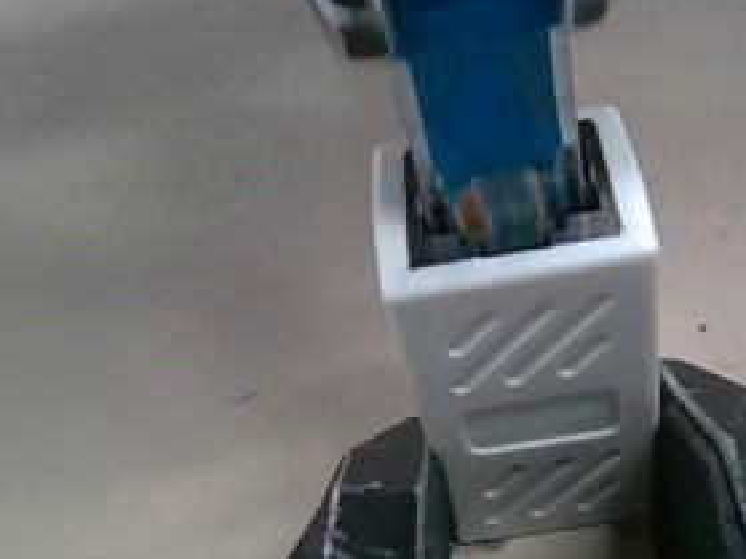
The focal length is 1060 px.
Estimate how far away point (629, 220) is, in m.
0.078
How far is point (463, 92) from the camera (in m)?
0.072
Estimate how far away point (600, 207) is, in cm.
8.0
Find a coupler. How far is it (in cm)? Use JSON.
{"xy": [514, 335], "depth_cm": 8.1}
